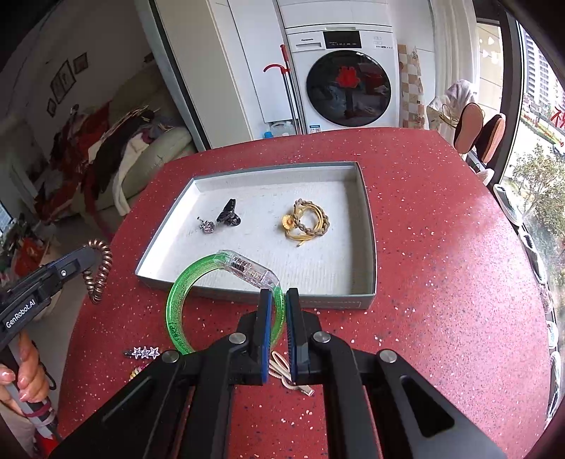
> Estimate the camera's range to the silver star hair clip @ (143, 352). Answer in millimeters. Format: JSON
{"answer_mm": 203}
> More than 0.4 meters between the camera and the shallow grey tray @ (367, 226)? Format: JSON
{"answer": false}
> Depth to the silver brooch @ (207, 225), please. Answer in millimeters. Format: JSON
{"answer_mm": 312}
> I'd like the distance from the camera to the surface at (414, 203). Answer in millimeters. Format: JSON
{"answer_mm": 265}
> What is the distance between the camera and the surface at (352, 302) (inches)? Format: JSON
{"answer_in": 7.2}
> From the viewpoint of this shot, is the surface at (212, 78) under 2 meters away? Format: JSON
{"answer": true}
